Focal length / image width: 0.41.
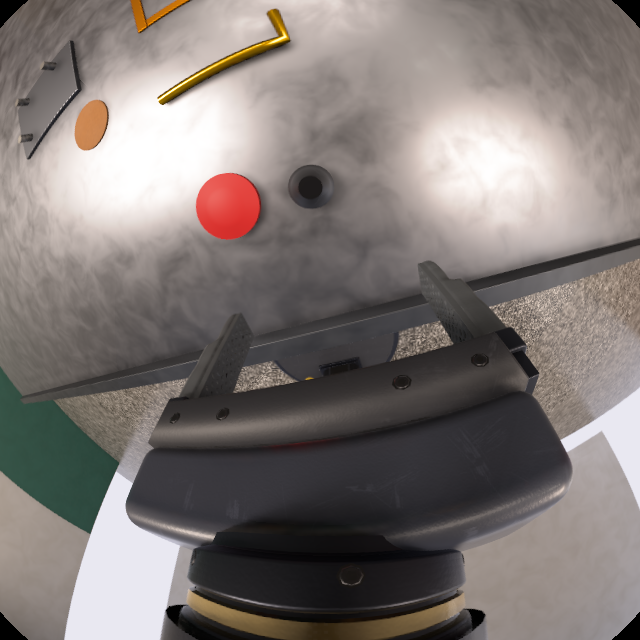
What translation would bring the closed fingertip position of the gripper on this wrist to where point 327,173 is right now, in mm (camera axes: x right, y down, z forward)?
(2, -150, 100)

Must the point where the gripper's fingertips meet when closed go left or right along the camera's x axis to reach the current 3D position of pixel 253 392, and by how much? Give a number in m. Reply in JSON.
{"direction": "left", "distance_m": 0.025}

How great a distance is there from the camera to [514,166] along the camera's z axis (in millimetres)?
240

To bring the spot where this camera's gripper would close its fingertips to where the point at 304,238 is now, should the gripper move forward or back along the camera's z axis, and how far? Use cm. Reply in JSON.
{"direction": "forward", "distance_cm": 16.3}

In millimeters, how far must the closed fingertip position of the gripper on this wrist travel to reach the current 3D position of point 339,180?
196

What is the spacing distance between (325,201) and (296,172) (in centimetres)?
4.7

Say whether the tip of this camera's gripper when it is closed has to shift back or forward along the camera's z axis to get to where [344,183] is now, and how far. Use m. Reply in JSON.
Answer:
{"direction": "forward", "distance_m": 0.123}

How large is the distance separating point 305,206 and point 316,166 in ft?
0.158

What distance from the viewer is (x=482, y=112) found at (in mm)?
208

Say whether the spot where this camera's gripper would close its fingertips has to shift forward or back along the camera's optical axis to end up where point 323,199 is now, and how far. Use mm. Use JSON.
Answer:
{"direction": "forward", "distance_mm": 114}

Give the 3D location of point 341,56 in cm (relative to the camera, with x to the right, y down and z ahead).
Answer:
(2.5, -30.0, 18.8)

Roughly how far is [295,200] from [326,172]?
4.7 centimetres

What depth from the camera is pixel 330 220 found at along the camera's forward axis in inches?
11.98

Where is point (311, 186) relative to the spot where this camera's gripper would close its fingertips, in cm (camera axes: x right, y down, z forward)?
(-1.5, -13.2, 9.8)

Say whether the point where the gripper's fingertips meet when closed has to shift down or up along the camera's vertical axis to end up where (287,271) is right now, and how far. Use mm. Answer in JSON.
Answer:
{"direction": "up", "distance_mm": 54}

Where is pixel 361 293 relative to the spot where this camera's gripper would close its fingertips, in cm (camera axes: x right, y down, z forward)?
(5.2, -2.6, 20.2)

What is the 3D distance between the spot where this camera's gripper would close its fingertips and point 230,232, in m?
0.214

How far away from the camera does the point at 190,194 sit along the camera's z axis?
0.284 metres

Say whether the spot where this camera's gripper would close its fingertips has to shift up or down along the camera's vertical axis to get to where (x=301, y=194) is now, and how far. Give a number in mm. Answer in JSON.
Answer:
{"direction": "up", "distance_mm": 124}

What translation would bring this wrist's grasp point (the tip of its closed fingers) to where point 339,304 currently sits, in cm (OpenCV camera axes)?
(2.2, -1.1, 21.3)
